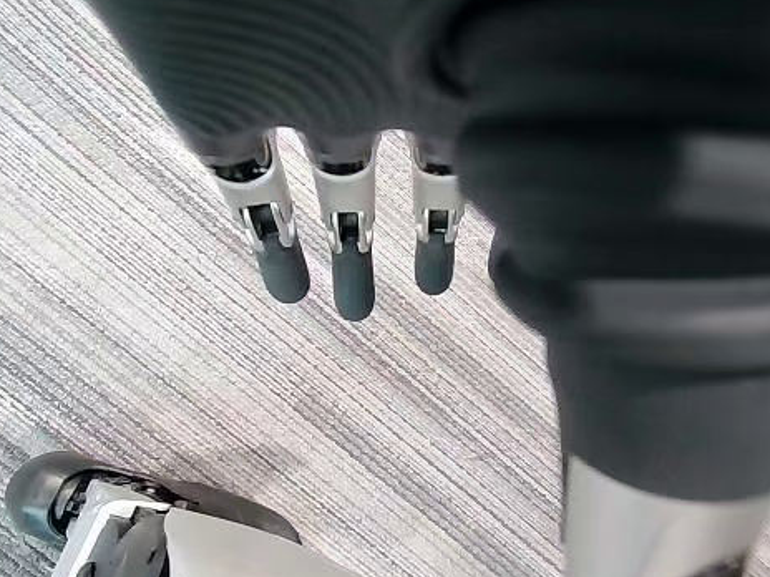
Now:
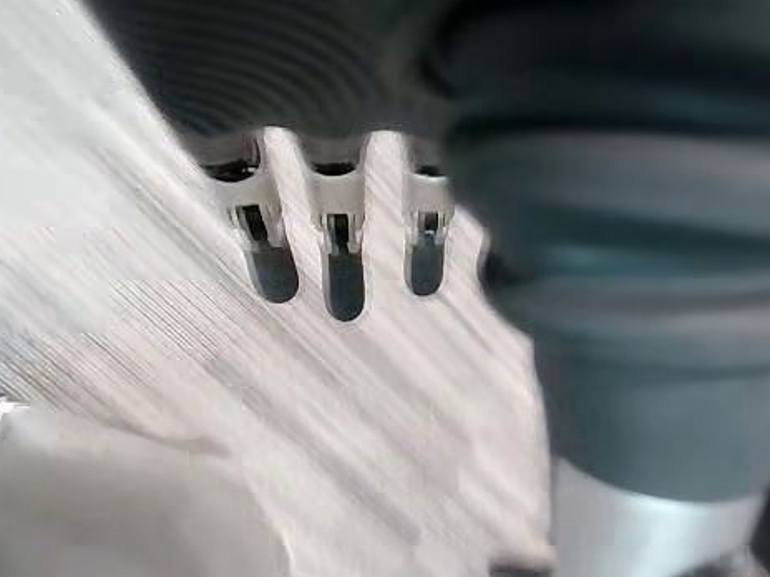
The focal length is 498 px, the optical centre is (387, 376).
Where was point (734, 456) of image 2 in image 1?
on the gripper
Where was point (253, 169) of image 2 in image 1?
on the gripper
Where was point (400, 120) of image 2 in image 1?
on the gripper
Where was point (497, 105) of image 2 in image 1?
on the gripper
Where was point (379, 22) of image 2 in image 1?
on the gripper
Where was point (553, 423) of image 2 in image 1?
on the gripper
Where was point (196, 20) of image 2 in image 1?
on the gripper
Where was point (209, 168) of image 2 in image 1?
on the gripper
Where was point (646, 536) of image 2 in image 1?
on the gripper
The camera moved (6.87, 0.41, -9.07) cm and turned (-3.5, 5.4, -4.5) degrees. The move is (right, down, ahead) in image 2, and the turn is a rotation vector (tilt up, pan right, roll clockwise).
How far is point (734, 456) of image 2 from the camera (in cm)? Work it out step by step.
In image 1: it moves with the camera, so can't triangulate
Depth by eye: about 5.7 cm
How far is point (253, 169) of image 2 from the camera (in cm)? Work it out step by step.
In image 1: it moves with the camera, so can't triangulate
Depth by eye: about 10.5 cm
